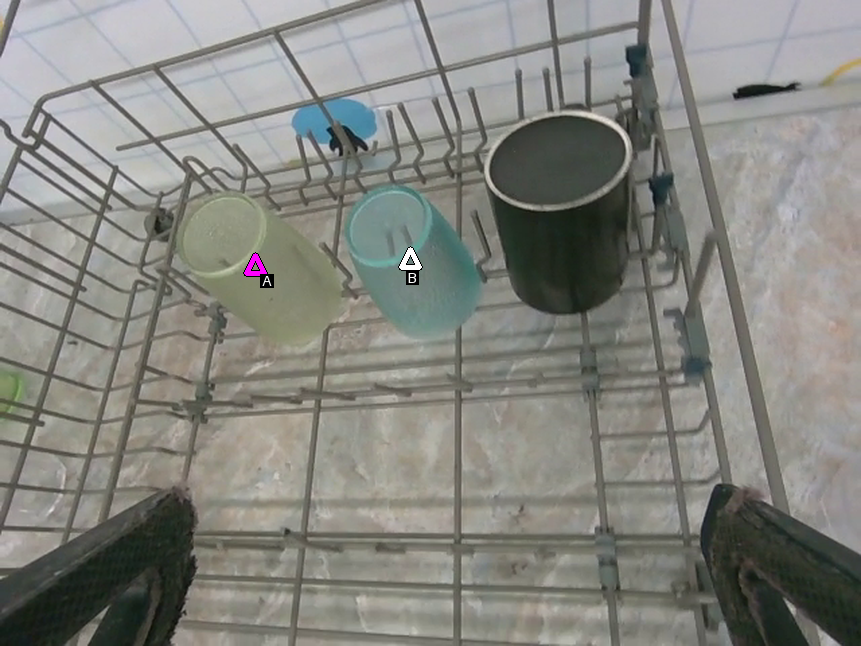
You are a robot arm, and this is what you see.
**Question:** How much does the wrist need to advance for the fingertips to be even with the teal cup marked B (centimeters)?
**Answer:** 21.7 cm

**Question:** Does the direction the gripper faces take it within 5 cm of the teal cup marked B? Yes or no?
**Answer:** yes

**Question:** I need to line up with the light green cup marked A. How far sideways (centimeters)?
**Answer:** 11.4 cm to the left

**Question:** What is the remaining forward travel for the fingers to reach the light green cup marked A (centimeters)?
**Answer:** 22.8 cm

